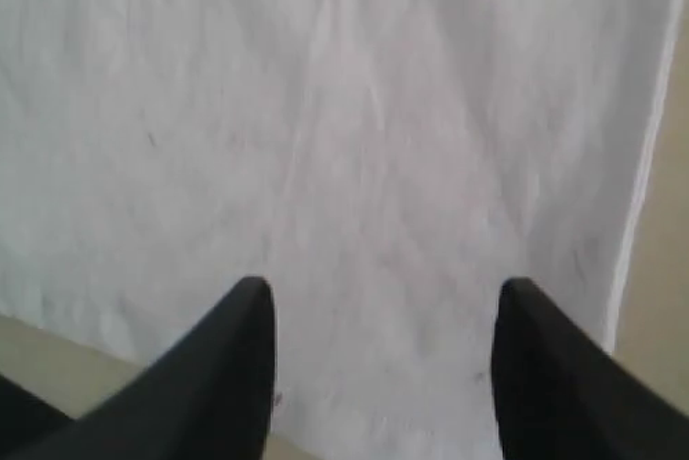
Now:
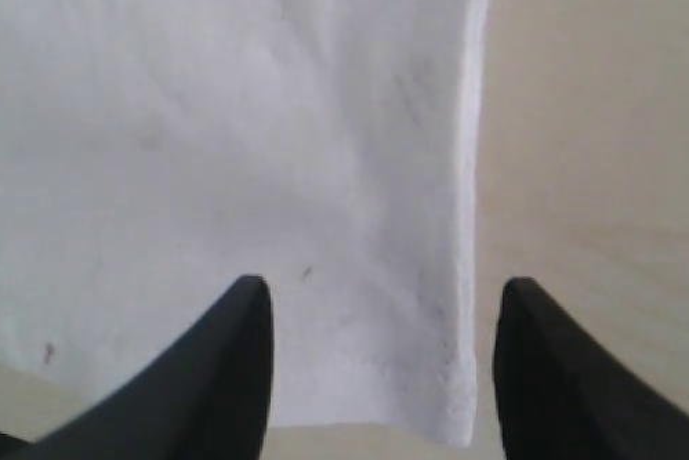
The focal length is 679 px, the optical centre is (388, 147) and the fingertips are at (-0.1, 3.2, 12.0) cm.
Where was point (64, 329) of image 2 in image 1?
[295, 385]
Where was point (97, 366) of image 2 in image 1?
[312, 417]
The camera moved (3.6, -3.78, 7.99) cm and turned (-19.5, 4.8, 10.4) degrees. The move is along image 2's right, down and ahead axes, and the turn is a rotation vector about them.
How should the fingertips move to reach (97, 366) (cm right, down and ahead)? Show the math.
Match in image 1: (312, 417)
Lens distortion: small
With the camera's turn undone = (312, 417) rotated by (19.5, -4.8, -10.4) degrees = (288, 189)
Shift in x = 288 - 97 = 191 px
Pixels from centre = 288 - 388 = -100 px
Depth = (focal length * move right - pixels from centre * move ahead) / shift = (679 * 3.6 - (-100) * 7.99) / 191 = (2444.4 - (-799)) / 191 = 3243.4 / 191 = 17.0 cm
Right of the camera = (x - centre x) * depth / focal length = (97 - 388) * 17.0 / 679 = -7.3 cm
Down from the camera = (y - centre y) * depth / focal length = (366 - 147) * 17.0 / 679 = 5.5 cm
From the fingertips = (right, down, depth) - fingertips = (-7.3, 5.5, 17.0) - (-0.1, 3.2, 12.0) = (-7.2, 2.3, 5.0) cm
Would closing now pinch that exact spot? no
